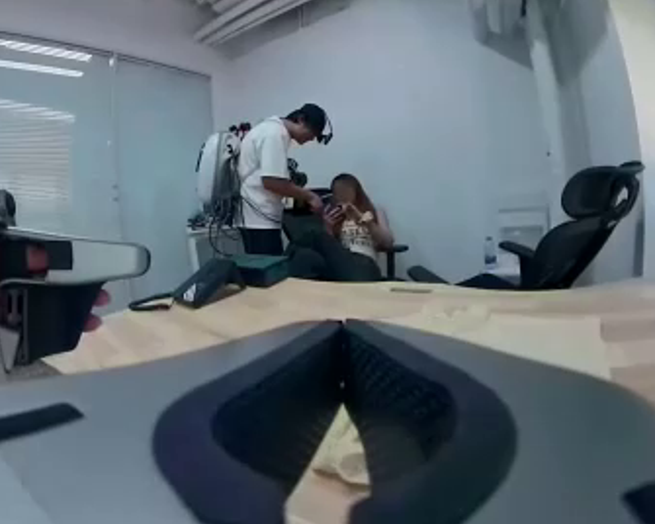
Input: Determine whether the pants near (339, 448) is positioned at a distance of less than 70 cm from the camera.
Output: Yes.
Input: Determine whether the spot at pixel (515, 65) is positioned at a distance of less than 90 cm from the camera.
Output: No.
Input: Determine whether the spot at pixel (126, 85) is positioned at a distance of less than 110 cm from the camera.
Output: No.
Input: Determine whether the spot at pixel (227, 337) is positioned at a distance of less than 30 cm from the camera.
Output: No.
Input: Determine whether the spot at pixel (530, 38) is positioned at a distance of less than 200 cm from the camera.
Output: Yes.
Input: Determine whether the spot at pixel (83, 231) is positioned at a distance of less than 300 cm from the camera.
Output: Yes.
